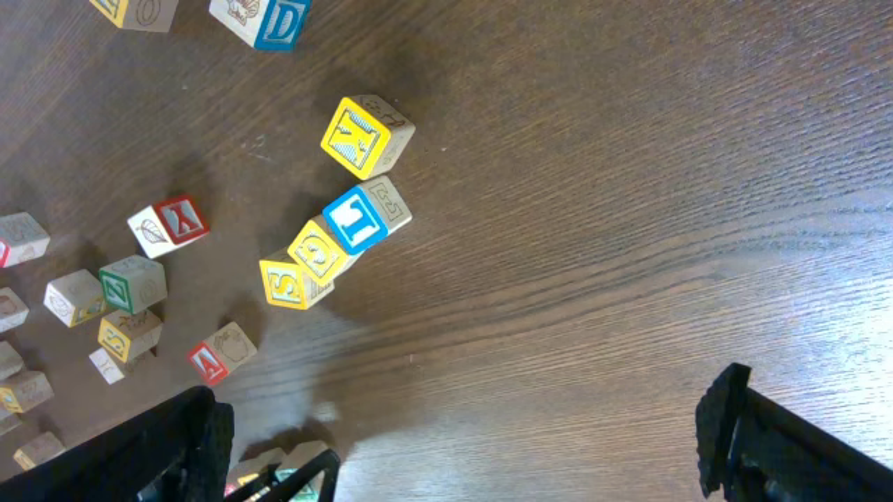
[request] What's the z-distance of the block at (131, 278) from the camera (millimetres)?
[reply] Roughly 331 millimetres
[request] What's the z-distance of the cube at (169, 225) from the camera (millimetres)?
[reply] Roughly 298 millimetres
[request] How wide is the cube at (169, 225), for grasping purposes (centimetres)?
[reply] Roughly 4.2 centimetres
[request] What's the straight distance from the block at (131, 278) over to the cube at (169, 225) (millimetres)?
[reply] Roughly 69 millimetres
